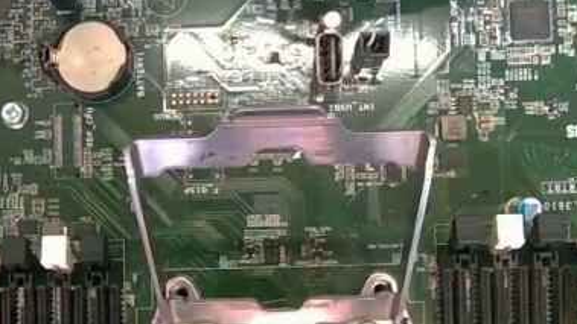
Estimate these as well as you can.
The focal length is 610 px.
spatial distance the chip located at (530, 17) to the green motherboard located at (574, 85): 23 millimeters
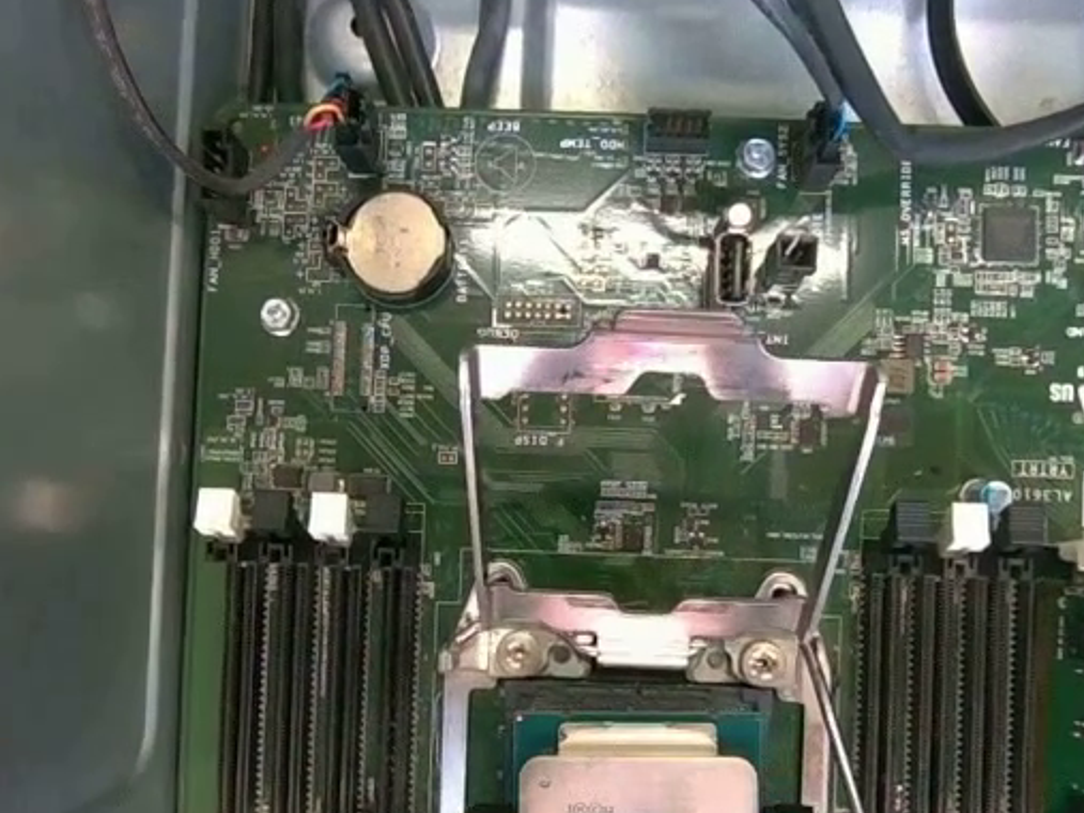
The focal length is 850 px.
spatial distance the green motherboard located at (1067, 321) to the chip located at (1010, 229): 22 millimeters
